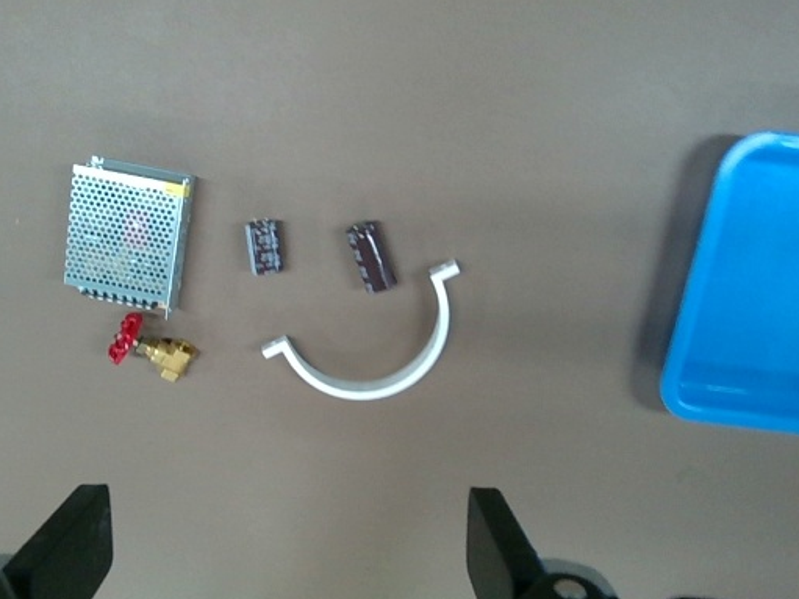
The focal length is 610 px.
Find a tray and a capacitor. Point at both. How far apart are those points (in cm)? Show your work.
Tray: at (760, 285), depth ≈ 55.7 cm
Capacitor: at (369, 255), depth ≈ 54.4 cm
Gap in the image plane ≈ 36.5 cm
Depth gap = 55.7 - 54.4 = 1.3 cm
Straight-line distance = sqrt(gap in the image plane^2 + depth gap^2) = sqrt(36.5^2 + 1.3^2) = 36.5 cm
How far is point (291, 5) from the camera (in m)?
0.52
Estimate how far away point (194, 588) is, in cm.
67.2
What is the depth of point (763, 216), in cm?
54.2
